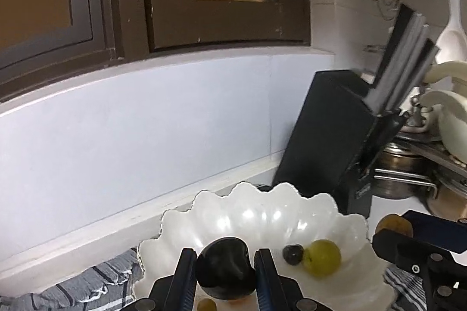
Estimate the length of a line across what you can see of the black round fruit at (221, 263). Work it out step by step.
Physical size ≈ 2.8 cm
Opposite edges: (214, 241), (233, 300)
Apparent size = √((233 − 214)² + (300 − 241)²) = 62 px
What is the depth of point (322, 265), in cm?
29.1
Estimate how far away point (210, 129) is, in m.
0.39
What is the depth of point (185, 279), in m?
0.10
